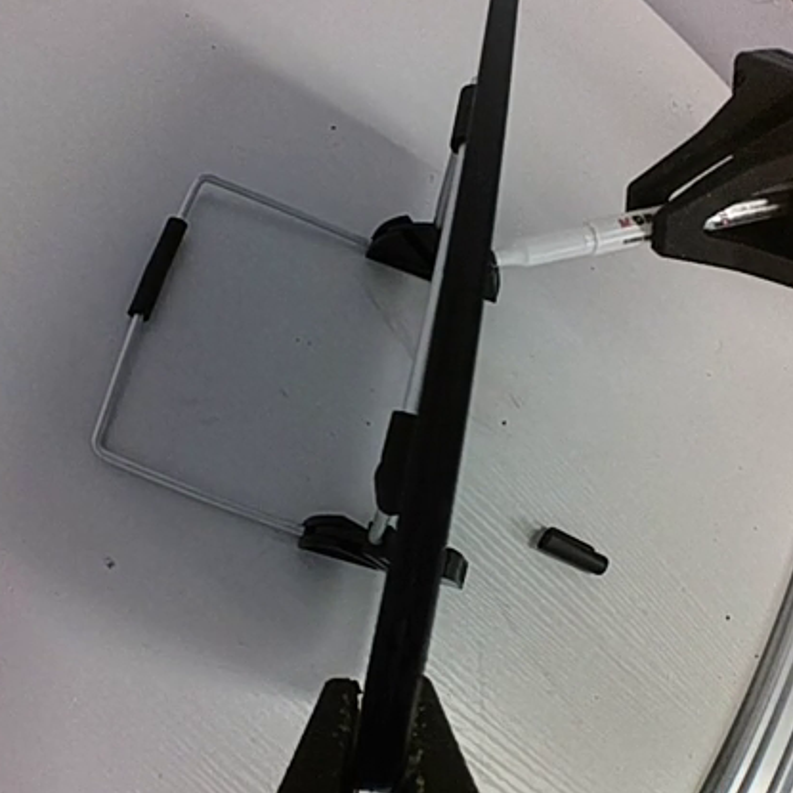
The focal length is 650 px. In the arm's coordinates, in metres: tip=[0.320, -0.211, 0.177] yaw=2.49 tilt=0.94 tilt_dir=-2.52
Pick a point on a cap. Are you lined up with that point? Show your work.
Cap: pixel (572, 551)
Going straight down, the gripper lands at: (224, 667)
Gap right in the picture ≈ 0.173 m
Gap up in the picture ≈ 0.058 m
Picture right, in the arm's axes = (cos(yaw), sin(yaw)) = (cos(2.49), sin(2.49)) = (-0.795, 0.606)
Picture up, in the arm's axes = (-sin(yaw), cos(yaw)) = (-0.606, -0.795)
Move = gap right × picture right + gap up × picture up = 0.173 × (-0.795, 0.606) + 0.058 × (-0.606, -0.795) = (-0.173, 0.059) m
New position = tip + move = (0.320, -0.211) + (-0.173, 0.059) = (0.147, -0.152) m
Distance to move = √((-0.173)² + 0.059²) = 0.183 m
Lined up (within 0.02 m)? 0.183 ≥ 0.02, so no
